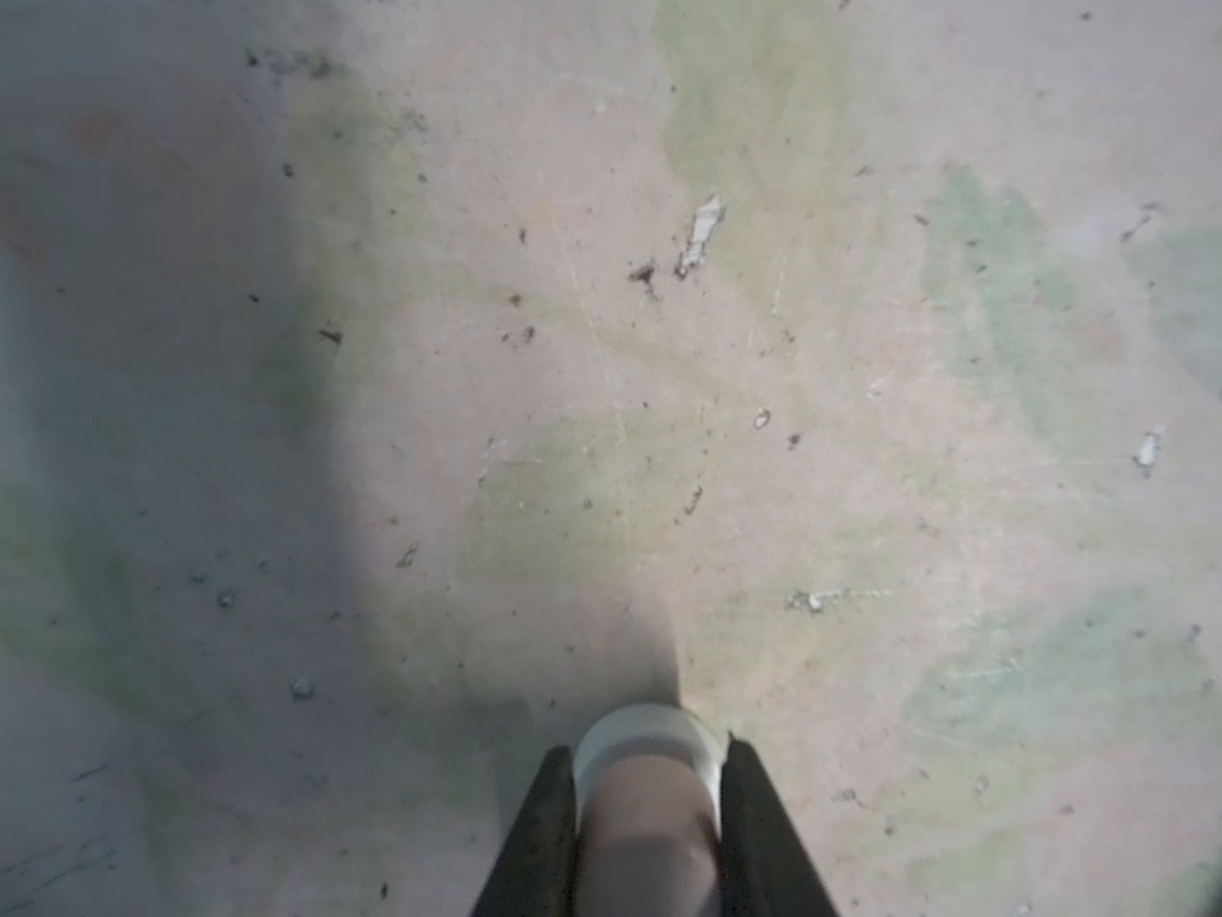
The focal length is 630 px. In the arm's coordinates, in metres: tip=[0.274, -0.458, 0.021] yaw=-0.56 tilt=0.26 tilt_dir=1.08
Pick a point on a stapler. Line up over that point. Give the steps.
Stapler: at (648, 845)
Going straight down, the gripper lands at: (640, 719)
Offset right in the picture ≈ 0.001 m
Offset up in the picture ≈ 0.008 m, after correcting for the viewing angle (in raw pixels, the point is below the landing spot)
Picture right, in the arm's axes = (cos(yaw), sin(yaw)) = (cos(-0.56), sin(-0.56)) = (0.847, -0.531)
Picture up, in the arm's axes = (-sin(yaw), cos(yaw)) = (0.531, 0.847)
Move = offset right × picture right + offset up × picture up = 0.001 × (0.847, -0.531) + 0.008 × (0.531, 0.847) = (0.005, 0.006) m
New position = tip + move = (0.274, -0.458) + (0.005, 0.006) = (0.279, -0.452) m
Length of the move = √(0.005² + 0.006²) = 0.008 m
Lined up to begin with (within 0.02 m)? 0.008 < 0.02, so yes
